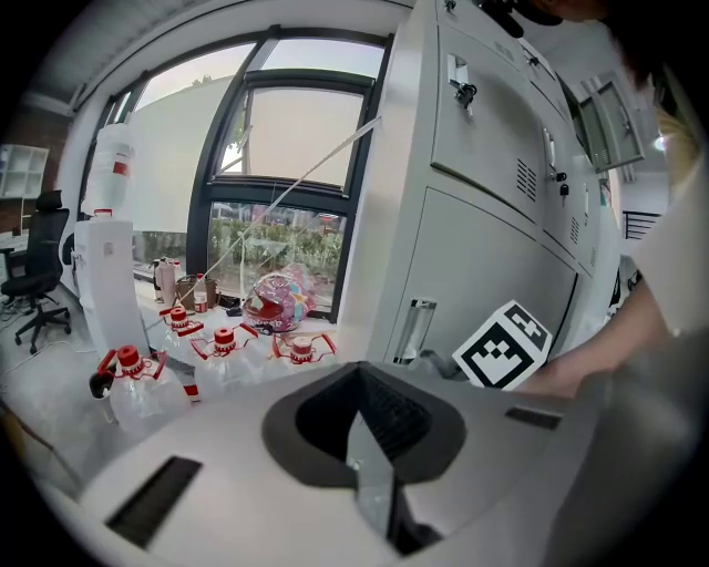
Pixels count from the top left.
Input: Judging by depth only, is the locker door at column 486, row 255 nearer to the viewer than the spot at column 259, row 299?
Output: yes
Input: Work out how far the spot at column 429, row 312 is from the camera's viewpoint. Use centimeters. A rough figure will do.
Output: 23
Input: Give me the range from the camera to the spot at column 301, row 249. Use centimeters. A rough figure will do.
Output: 101
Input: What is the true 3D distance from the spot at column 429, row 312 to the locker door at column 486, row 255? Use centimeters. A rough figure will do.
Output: 13
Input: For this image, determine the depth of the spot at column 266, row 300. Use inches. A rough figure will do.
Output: 27
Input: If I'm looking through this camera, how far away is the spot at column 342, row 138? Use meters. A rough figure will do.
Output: 0.81
